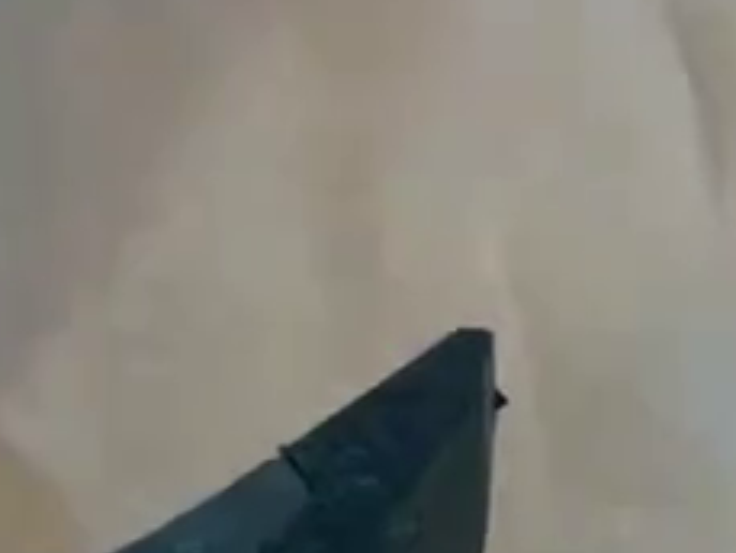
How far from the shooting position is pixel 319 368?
0.20 metres

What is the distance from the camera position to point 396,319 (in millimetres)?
205

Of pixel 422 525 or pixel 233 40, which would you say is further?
pixel 233 40

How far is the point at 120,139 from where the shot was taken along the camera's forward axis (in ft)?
0.71

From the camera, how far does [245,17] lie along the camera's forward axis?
218mm

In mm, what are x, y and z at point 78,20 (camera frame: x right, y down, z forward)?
(-58, -52, 221)

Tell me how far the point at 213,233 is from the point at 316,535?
149 mm

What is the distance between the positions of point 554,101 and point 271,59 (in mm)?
58

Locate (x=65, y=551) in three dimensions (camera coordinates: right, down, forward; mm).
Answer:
(-53, 49, 203)

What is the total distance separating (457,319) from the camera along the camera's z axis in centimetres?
20.3

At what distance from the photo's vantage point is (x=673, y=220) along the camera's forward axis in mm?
203

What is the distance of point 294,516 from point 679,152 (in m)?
0.16

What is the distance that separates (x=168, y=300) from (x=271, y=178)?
31mm

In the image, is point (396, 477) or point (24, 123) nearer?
point (396, 477)

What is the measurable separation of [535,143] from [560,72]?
0.02m

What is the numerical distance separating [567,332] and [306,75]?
0.07 m

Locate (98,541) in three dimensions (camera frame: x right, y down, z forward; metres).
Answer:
(-0.048, 0.048, 0.203)

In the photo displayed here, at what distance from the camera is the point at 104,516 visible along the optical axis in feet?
0.67

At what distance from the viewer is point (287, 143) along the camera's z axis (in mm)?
213

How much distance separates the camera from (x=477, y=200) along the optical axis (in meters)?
0.21

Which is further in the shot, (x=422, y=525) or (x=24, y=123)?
(x=24, y=123)
